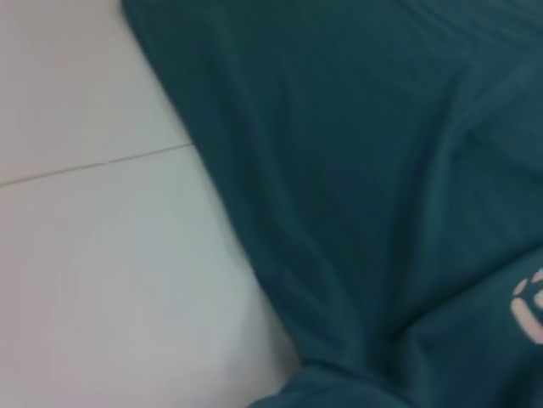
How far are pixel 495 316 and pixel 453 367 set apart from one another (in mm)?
49

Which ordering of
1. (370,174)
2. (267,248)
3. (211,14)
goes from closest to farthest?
1. (267,248)
2. (370,174)
3. (211,14)

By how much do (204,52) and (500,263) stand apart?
1.045 ft

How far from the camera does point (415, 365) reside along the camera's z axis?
326 mm

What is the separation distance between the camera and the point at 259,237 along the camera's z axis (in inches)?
14.69

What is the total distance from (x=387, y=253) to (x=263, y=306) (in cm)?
9.9

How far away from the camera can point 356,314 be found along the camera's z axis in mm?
344

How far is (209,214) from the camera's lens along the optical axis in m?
0.381

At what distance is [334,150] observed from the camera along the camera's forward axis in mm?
435

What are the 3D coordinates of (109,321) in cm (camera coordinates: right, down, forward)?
(-9.7, 7.1, 32.1)

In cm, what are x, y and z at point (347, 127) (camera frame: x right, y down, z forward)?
(7.1, -7.1, 45.5)

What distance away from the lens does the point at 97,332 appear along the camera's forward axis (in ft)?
1.038

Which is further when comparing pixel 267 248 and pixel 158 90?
pixel 158 90

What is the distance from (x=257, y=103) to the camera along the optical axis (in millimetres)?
460

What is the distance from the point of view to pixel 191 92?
46.2 cm

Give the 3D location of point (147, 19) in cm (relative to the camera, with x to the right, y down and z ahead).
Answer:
(-11.7, -18.4, 51.2)

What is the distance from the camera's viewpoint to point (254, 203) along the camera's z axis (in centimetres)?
39.2

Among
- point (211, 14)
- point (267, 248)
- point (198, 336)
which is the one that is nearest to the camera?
point (198, 336)

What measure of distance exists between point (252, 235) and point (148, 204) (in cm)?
8.0

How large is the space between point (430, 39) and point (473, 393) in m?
0.383

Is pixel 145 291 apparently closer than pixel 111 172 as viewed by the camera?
Yes

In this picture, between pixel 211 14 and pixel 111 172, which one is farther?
pixel 211 14

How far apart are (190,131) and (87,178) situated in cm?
9.3
